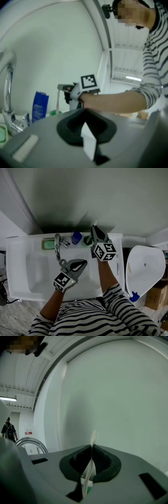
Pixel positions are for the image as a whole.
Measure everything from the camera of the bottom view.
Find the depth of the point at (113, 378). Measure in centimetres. around 22.1 cm
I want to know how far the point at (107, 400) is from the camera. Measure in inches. around 9.5 in
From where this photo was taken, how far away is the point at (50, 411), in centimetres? around 44.8 cm
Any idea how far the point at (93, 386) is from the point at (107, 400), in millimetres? around 155 mm
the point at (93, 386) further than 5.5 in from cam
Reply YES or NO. YES
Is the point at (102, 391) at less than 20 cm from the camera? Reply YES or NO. NO
